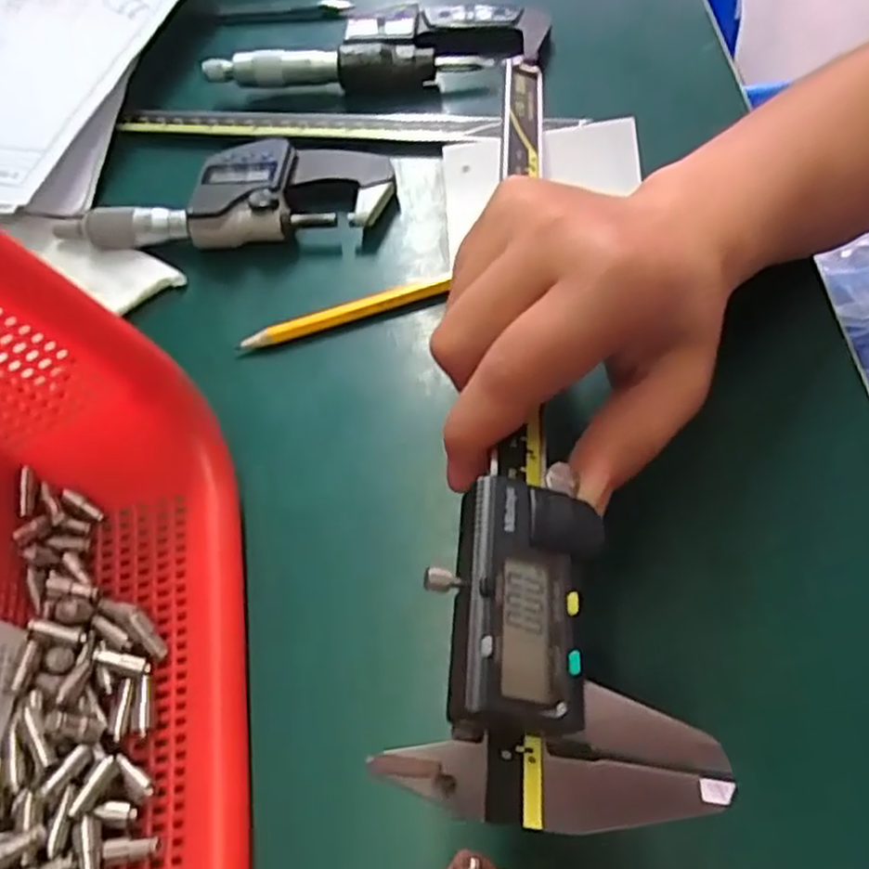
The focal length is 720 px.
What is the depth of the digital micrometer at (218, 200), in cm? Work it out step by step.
Edge pixels: (55, 222), (395, 172)
True span ≈ 16.4 cm
Apparent span = √((395 − 55)² + (222 − 172)²) = 344 px
Distance = focal length × true span / apparent span = 720 × 16.4 / 344 = 34.3 cm
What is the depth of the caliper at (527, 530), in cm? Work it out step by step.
Edge pixels: (507, 63), (714, 812)
True span ≈ 23.8 cm
Apparent span = √((714 − 507)² + (812 − 63)²) = 777 px
Distance = focal length × true span / apparent span = 720 × 23.8 / 777 = 22.1 cm
